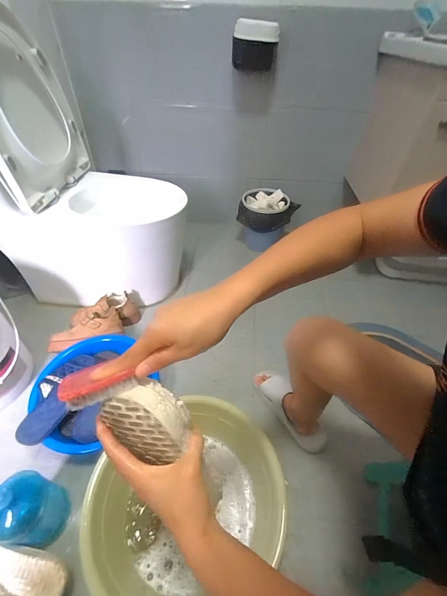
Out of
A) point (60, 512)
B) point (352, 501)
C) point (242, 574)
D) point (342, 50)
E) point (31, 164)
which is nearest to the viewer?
point (242, 574)

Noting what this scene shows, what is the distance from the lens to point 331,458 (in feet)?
2.468

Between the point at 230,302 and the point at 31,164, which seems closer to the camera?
the point at 230,302

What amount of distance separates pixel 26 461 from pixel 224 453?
51.0 centimetres

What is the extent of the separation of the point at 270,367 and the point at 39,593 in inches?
28.17

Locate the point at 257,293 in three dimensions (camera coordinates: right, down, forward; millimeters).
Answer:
(36, -5, 296)

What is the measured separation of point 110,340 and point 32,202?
472mm

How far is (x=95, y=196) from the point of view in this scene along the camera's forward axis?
102.6cm

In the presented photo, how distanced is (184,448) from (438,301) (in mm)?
1157

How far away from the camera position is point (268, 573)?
10.32 inches

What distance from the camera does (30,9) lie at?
1.014m

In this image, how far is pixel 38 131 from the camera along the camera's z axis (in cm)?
88.6

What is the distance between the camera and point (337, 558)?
0.607 metres

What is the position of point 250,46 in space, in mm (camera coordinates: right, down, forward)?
(88, -830, 922)

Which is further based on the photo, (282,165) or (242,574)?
(282,165)

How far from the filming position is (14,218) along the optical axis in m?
0.846

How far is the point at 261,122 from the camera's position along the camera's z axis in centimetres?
122.8

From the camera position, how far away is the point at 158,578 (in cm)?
57.1

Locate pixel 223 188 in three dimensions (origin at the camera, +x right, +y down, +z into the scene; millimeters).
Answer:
(1, -524, 1340)

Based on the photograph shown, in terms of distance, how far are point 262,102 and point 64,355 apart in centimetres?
117.4

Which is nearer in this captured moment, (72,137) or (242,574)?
(242,574)

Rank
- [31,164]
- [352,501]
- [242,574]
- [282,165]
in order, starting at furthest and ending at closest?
1. [282,165]
2. [31,164]
3. [352,501]
4. [242,574]

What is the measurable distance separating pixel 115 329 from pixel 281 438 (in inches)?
24.23
